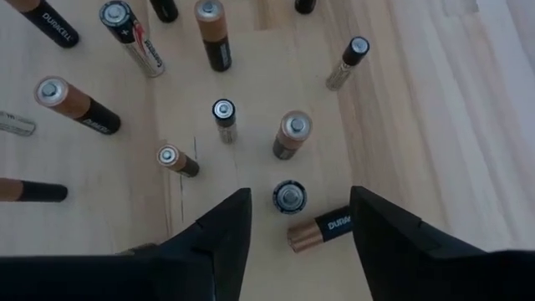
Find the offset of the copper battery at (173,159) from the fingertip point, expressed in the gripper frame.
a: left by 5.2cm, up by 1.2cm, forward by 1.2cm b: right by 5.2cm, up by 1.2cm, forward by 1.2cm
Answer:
a
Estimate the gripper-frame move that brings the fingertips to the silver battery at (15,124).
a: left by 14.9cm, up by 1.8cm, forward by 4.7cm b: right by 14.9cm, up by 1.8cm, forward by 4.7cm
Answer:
a
